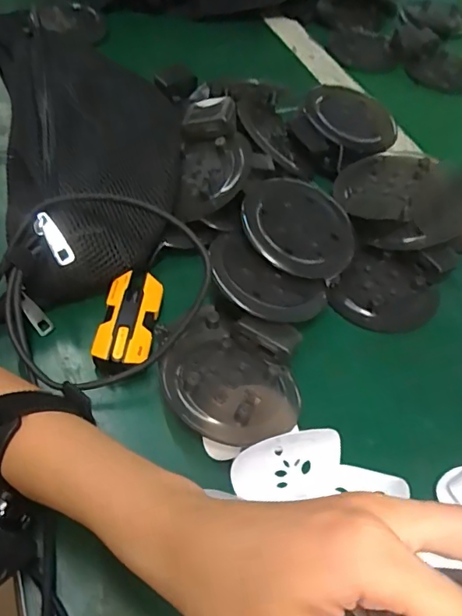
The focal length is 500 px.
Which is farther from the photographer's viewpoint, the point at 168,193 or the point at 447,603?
the point at 168,193

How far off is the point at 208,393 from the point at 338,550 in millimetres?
163

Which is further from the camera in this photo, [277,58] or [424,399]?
[277,58]

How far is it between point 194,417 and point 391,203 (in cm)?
23.8

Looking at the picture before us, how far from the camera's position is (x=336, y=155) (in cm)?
47.1

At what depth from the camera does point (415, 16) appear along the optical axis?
742 millimetres

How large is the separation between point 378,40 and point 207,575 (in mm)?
686

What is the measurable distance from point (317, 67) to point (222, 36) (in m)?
0.133

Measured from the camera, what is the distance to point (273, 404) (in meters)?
0.312

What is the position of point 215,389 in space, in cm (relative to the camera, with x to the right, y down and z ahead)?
(-1.1, 5.2, 30.5)

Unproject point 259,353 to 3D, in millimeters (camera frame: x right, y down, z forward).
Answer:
(17, 32, 333)

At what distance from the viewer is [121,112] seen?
15.75 inches

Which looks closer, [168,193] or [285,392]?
[285,392]

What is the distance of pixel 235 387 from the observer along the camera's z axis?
312 millimetres

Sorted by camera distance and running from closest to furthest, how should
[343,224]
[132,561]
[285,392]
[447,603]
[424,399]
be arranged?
[447,603], [132,561], [285,392], [424,399], [343,224]

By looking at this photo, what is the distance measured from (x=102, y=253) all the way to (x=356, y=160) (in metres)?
0.247

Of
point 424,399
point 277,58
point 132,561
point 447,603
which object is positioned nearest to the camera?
point 447,603

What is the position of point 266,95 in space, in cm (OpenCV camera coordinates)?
(2.8, -18.3, 47.2)

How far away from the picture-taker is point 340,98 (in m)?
0.495

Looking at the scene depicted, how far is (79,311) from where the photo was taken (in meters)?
0.360

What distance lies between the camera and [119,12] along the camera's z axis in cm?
65.3

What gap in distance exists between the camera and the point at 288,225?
14.77 inches

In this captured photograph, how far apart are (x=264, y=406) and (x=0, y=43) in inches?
20.37
